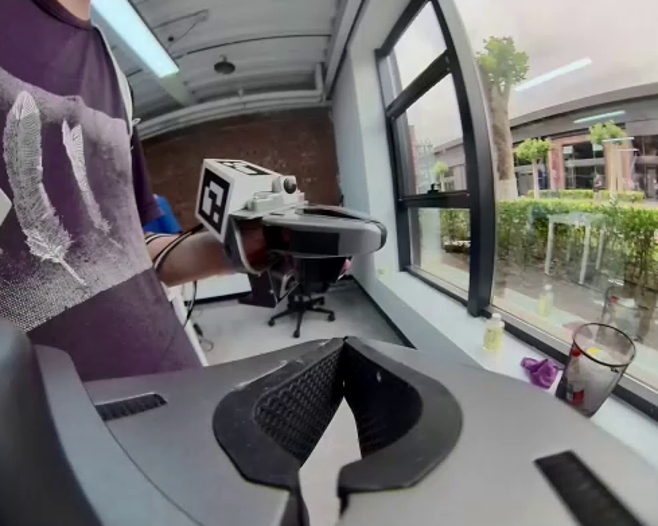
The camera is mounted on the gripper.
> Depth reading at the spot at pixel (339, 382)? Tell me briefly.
That's 10.0 centimetres.
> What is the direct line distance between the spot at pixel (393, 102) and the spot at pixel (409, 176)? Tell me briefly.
Best guess: 56.1 centimetres.
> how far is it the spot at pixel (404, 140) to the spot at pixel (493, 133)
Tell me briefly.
Looks like 73.8 centimetres.
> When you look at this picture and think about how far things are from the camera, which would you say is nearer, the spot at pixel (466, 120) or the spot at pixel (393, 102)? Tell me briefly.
Going with the spot at pixel (466, 120).
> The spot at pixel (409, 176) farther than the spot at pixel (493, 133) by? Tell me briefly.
Around 70.9 centimetres, I think.
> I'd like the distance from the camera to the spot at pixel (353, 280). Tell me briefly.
The spot at pixel (353, 280) sits about 240.7 centimetres away.
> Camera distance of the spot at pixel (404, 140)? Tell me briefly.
It's about 129.0 centimetres away.
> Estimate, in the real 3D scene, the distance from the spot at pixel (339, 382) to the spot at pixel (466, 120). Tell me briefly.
Close to 107.5 centimetres.
